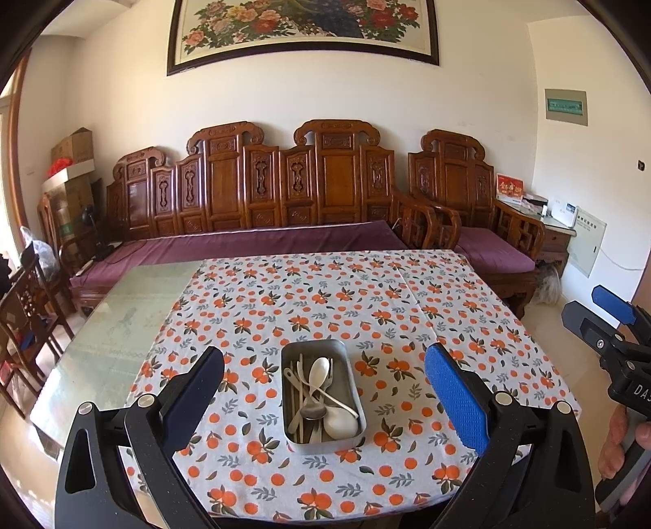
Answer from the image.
Would you say the surface at x=361, y=235 is behind the surface at x=376, y=420, depth-wise, from the camera's view? Yes or no? Answer: yes
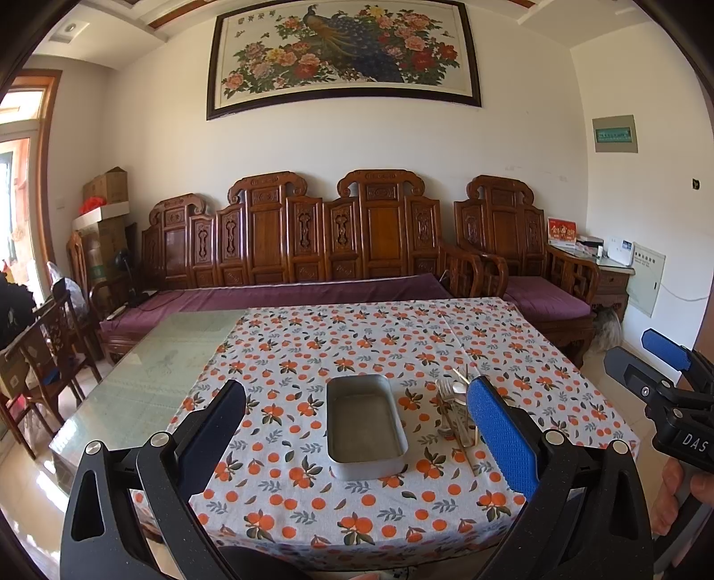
Would you say the surface at x=163, y=437 is behind the surface at x=149, y=223, depth-wise, from the camera's view? Yes or no? Answer: no
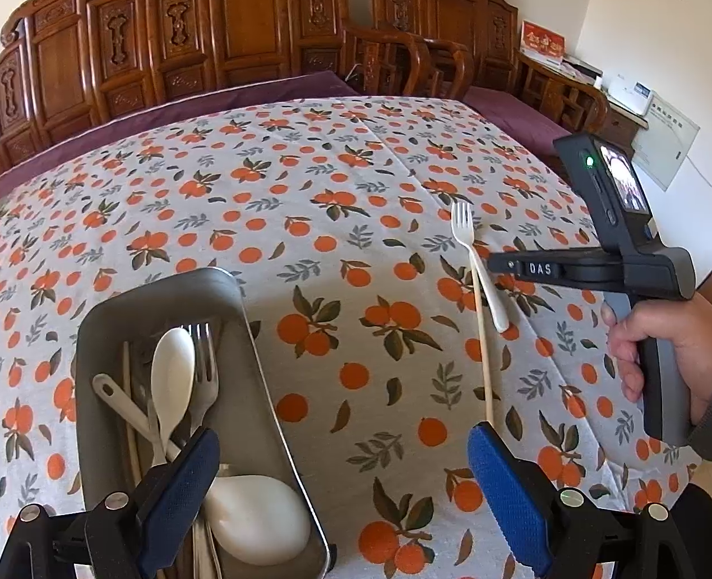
Would you say the surface at x=73, y=308 is behind the surface at x=270, y=524, depth-wise, from the camera's view? Yes or no? Answer: yes
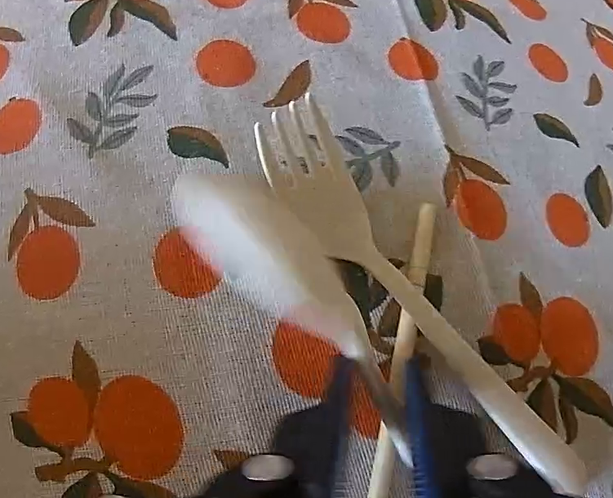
Would you say the surface at x=424, y=237 is behind the surface at x=56, y=384, depth-wise, from the camera's view? Yes or no? Answer: yes
